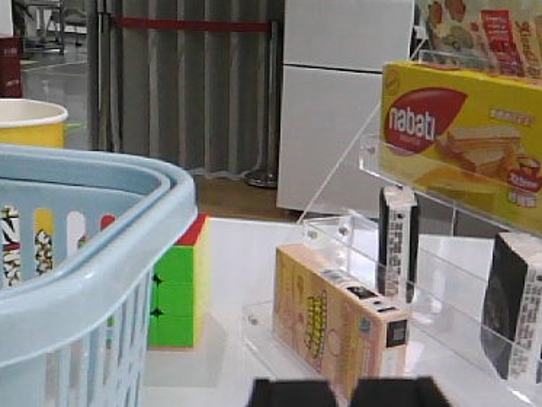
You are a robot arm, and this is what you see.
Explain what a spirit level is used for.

A spirit level is used to check whether a surface is perfectly horizontal or vertical.

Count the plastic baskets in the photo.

There is one plastic basket.

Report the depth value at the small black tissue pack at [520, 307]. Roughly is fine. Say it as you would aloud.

Three hundred ninety-five millimetres.

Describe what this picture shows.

A light blue plastic basket stands on a white table beside a colorful puzzle cube, with a clear rack of small boxes and a yellow Nabati package on the right and a grey curtain in the background.

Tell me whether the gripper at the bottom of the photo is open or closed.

Nearly closed, with a small gap

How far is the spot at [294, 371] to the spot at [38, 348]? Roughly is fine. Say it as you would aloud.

Three hundred sixty millimetres.

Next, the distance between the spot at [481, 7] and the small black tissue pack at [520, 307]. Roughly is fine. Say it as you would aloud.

Two hundred twenty-nine millimetres.

